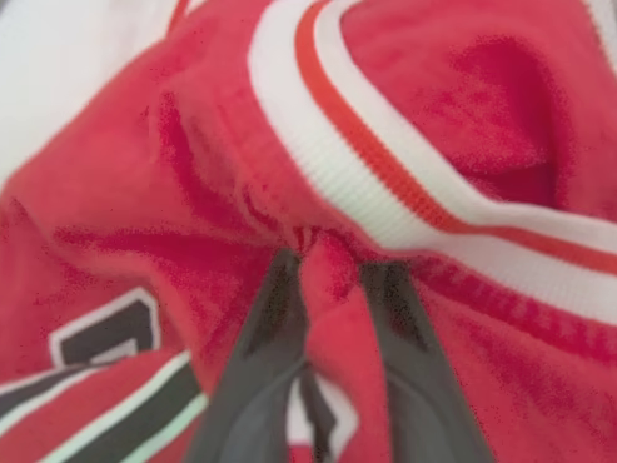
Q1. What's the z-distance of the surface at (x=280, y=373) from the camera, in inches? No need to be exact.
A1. Estimated at 3 in.

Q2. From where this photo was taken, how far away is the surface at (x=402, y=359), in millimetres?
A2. Approximately 79 mm.

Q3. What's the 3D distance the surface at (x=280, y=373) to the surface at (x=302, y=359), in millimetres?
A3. Roughly 3 mm in a straight line.

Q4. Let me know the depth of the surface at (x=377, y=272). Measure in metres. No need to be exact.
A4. It's roughly 0.09 m from the lens.

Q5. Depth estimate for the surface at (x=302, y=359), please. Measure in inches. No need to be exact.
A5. It's about 3 in away.

